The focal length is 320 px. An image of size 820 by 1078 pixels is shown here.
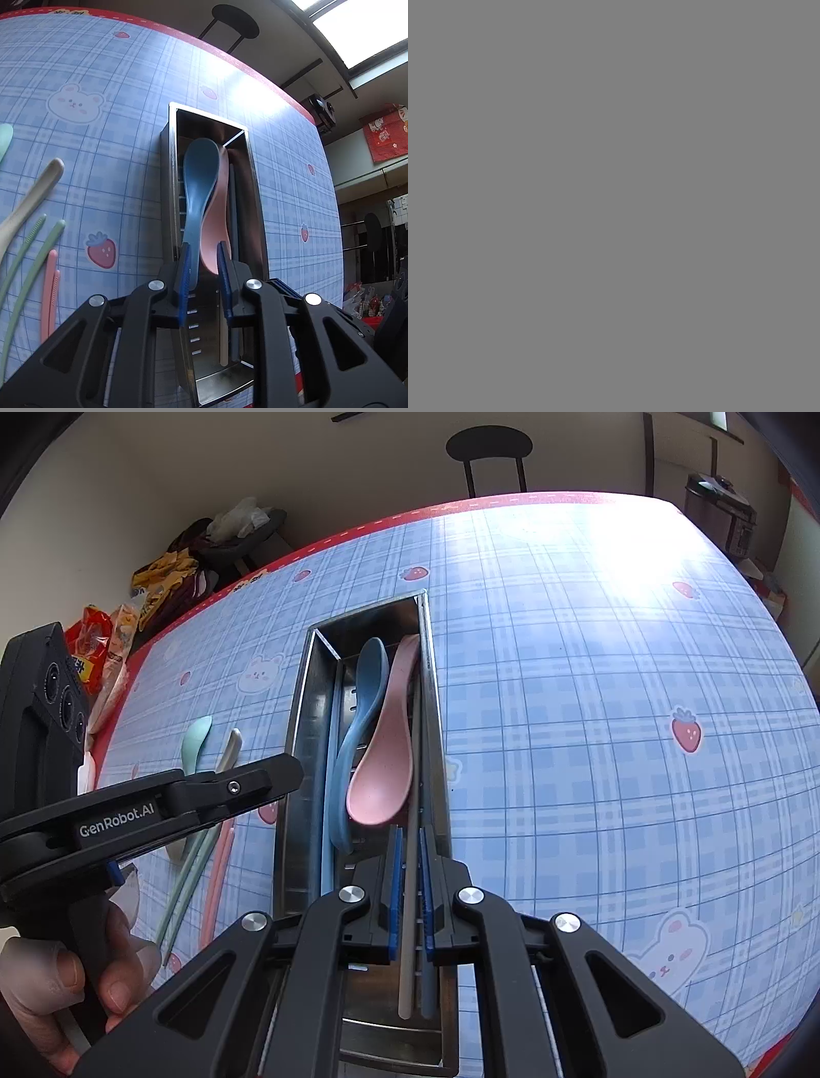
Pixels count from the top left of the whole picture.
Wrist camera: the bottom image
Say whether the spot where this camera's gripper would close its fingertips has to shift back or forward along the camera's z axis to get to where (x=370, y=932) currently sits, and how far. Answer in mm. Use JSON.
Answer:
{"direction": "back", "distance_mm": 59}

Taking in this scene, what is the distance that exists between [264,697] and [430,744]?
199 mm

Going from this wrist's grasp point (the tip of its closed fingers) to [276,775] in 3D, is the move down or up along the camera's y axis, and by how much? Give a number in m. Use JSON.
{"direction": "up", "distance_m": 0.026}

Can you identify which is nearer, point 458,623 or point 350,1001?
point 350,1001

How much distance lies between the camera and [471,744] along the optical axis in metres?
0.19

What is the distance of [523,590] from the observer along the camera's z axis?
226mm

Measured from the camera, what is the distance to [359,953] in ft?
0.22

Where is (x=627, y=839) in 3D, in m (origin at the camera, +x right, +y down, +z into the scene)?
(0.119, 0.046, 0.136)

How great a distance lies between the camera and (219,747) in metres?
0.27

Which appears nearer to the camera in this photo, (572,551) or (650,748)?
(650,748)

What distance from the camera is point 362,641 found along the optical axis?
234mm

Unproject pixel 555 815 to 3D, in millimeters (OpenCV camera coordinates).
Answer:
(80, 34, 156)

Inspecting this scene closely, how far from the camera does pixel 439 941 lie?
0.07m

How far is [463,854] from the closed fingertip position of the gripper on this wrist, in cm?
5.0

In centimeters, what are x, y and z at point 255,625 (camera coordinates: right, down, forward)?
(-19.3, -16.3, 34.7)

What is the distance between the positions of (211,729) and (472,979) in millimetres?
324

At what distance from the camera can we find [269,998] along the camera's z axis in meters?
0.05

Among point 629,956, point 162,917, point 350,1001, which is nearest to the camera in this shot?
point 629,956

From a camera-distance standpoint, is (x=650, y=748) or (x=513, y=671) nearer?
(x=650, y=748)

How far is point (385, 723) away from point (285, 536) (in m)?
1.23

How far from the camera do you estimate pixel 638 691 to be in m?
0.16

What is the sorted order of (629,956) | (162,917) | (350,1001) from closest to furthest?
1. (629,956)
2. (350,1001)
3. (162,917)

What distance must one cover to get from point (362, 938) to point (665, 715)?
207mm

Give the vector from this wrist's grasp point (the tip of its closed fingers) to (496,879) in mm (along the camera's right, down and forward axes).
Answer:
(46, 31, 24)

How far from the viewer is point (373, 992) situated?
5.71 inches

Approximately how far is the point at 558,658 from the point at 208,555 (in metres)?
1.09

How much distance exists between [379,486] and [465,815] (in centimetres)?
114.8
